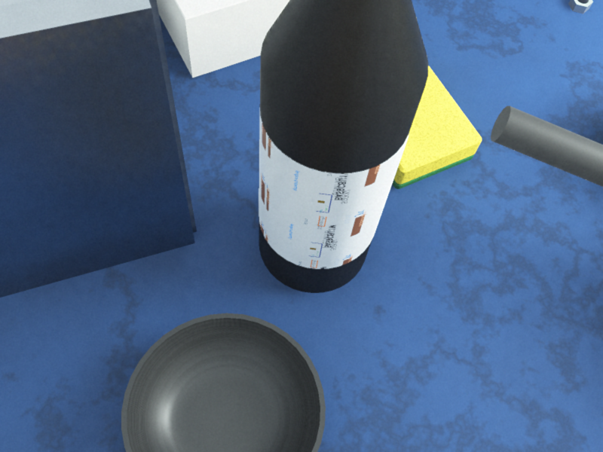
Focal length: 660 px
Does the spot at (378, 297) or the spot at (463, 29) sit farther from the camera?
the spot at (463, 29)

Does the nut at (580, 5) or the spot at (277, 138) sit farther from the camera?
the nut at (580, 5)

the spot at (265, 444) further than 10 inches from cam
yes

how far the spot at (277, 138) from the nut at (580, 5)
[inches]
roughly 15.7 inches

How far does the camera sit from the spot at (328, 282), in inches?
roughly 16.9 inches

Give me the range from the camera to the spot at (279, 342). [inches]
roughly 15.7 inches

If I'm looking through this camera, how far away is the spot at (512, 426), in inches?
roughly 16.1 inches

